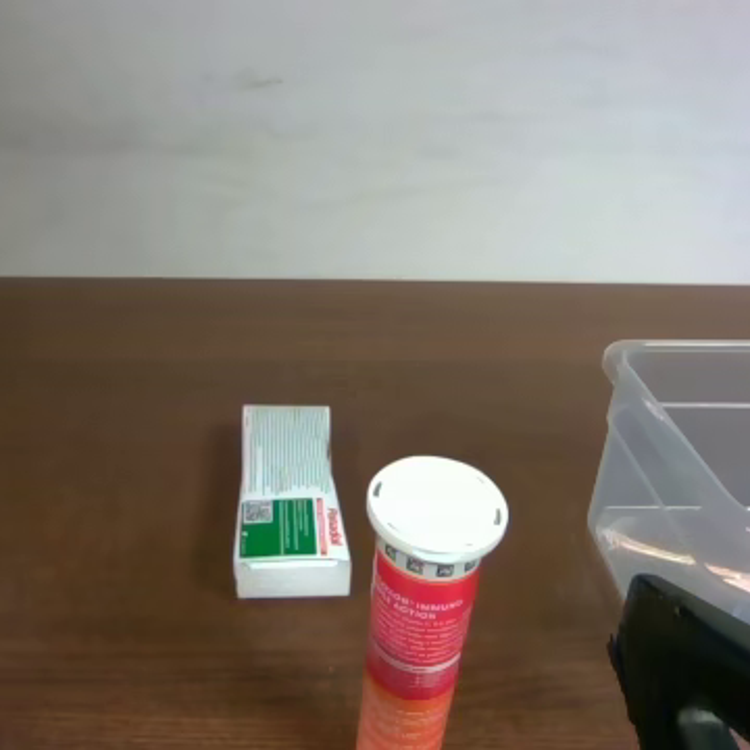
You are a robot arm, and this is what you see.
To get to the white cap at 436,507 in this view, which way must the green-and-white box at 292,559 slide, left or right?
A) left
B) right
B
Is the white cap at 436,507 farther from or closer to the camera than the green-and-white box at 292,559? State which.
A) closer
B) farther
A
